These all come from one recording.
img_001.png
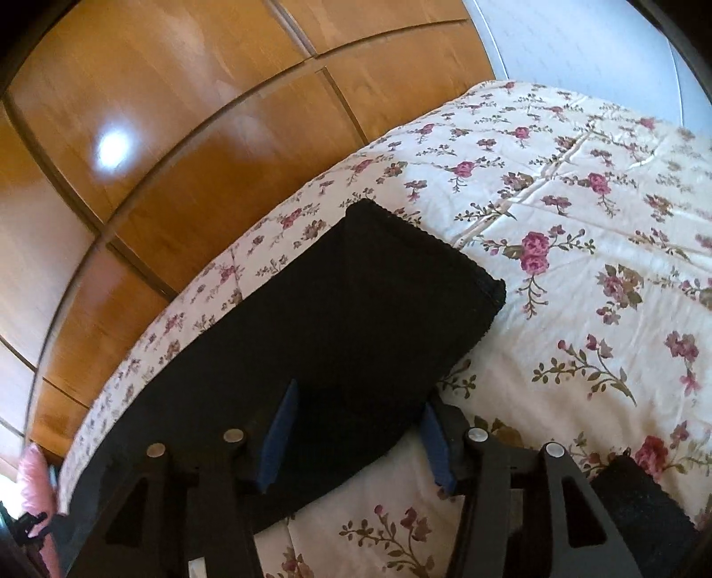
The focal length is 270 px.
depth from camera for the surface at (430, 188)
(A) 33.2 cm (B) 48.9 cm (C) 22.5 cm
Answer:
C
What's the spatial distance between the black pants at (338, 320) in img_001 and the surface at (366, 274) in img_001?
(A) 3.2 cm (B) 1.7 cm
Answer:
A
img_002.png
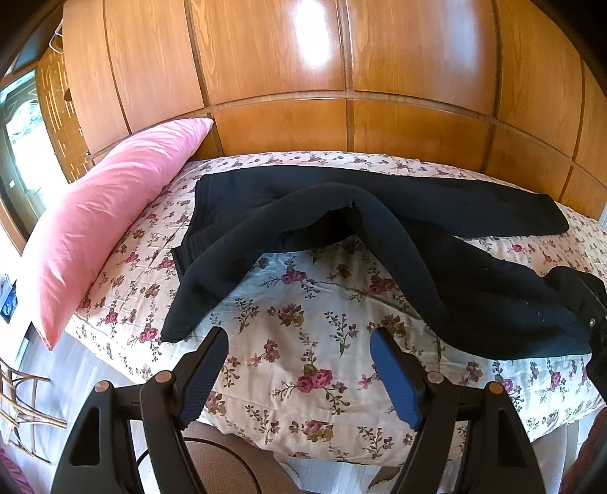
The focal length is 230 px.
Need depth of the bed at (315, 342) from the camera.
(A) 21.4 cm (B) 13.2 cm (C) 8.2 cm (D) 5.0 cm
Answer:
A
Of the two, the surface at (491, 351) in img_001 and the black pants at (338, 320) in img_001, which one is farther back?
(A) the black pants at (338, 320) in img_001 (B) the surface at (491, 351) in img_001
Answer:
A
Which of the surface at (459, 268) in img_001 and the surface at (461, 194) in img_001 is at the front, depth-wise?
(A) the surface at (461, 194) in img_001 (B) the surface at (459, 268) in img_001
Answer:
B
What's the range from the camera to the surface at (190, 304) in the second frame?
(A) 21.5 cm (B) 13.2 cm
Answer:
A
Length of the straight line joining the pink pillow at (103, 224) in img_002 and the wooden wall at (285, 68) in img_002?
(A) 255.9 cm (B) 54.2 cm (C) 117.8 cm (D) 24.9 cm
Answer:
B
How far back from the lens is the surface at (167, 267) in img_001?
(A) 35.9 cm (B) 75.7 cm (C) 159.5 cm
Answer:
A
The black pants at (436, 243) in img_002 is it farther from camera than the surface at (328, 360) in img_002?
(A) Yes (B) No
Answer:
A
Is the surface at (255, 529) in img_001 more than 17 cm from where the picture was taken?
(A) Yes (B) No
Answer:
B
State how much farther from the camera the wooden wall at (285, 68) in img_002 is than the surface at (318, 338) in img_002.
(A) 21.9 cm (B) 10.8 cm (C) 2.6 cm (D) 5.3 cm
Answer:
A
